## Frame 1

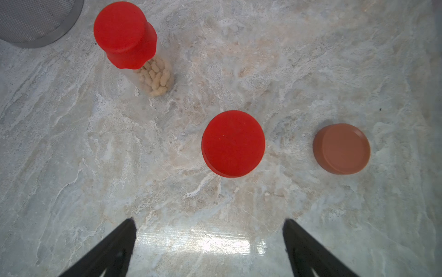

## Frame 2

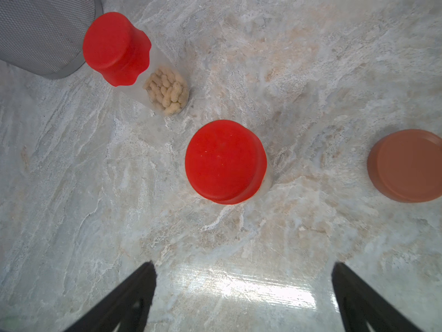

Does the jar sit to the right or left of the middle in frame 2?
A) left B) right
A) left
